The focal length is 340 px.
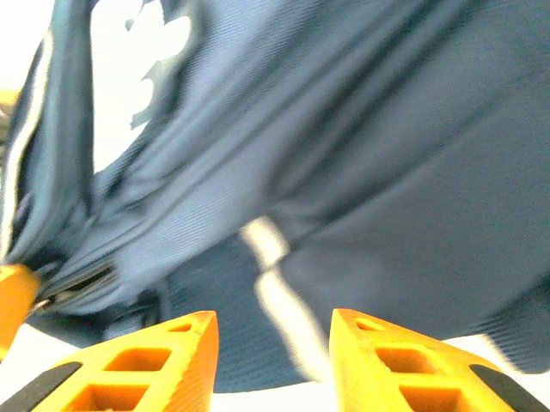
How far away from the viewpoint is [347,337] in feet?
0.250

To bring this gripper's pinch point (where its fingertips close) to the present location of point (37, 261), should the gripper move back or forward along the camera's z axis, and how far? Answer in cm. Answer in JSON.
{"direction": "forward", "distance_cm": 10.2}

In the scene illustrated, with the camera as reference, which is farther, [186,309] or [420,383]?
[186,309]

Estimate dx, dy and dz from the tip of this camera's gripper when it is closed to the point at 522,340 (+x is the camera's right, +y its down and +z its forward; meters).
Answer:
(0.081, 0.011, 0.017)

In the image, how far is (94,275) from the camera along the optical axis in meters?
0.182

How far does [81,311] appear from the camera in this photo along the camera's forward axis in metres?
0.188

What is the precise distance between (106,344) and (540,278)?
0.414 feet

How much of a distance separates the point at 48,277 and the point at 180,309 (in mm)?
83

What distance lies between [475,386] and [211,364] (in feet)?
0.200

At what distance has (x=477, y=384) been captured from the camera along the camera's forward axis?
5.8 centimetres

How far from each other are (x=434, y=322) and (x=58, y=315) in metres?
0.194

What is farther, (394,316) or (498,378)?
(394,316)

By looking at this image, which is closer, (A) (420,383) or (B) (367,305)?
(A) (420,383)

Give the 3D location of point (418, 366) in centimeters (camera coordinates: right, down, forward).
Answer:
(3.1, 3.5, 7.2)

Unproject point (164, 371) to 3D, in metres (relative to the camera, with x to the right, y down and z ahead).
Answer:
(-0.020, 0.031, 0.062)

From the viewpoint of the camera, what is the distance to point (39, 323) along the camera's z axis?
0.618 feet

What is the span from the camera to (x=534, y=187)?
108 mm

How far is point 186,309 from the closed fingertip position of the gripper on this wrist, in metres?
0.091

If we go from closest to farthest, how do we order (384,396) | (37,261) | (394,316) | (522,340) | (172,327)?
(384,396)
(172,327)
(522,340)
(394,316)
(37,261)

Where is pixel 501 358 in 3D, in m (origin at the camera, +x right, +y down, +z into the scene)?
(0.079, 0.054, 0.116)

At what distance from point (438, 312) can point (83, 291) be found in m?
0.177

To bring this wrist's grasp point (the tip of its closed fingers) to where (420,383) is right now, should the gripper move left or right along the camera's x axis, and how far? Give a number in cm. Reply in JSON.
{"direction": "right", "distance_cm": 2.5}

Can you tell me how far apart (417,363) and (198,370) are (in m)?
0.048

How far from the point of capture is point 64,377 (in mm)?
60

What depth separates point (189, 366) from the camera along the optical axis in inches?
2.62

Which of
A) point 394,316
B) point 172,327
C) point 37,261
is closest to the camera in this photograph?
point 172,327

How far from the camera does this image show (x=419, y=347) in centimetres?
7.1
